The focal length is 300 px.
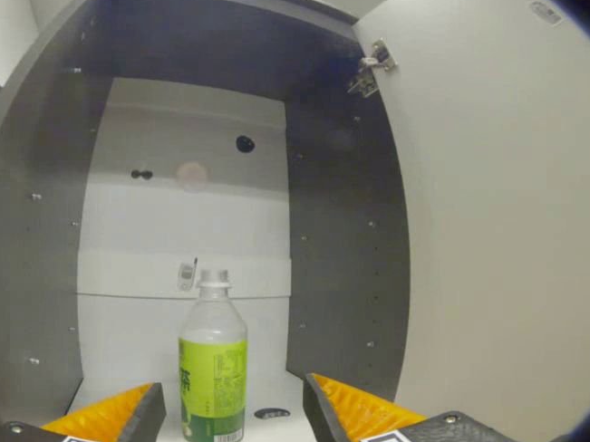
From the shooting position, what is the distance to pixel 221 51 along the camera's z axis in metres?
0.40

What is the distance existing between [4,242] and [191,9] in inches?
15.54

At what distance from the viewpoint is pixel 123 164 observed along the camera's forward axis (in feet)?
1.32

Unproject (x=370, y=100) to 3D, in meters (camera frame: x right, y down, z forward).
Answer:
(0.111, -0.182, 0.356)

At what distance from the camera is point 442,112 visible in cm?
25.3

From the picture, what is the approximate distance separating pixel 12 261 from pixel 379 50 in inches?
19.12

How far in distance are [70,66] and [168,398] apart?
512 millimetres

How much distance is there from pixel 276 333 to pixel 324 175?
0.32m

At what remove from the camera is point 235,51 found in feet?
1.32

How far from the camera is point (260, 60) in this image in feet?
1.43

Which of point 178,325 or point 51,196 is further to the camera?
point 178,325

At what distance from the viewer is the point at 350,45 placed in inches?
14.81

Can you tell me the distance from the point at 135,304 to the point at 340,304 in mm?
302

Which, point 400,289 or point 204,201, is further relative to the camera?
point 204,201

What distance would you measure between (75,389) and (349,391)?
0.39m

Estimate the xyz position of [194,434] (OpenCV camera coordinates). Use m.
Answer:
(-0.077, 0.227, 0.188)

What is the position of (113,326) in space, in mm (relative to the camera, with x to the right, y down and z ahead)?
(-263, 184, 344)

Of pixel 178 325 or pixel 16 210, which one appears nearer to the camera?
pixel 16 210

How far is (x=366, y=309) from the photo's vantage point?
34.0 cm

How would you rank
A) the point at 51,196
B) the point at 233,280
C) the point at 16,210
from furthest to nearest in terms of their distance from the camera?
the point at 233,280 → the point at 51,196 → the point at 16,210

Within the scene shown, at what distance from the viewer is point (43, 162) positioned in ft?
0.62

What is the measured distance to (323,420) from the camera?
0.10 m

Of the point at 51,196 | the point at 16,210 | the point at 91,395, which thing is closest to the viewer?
the point at 16,210
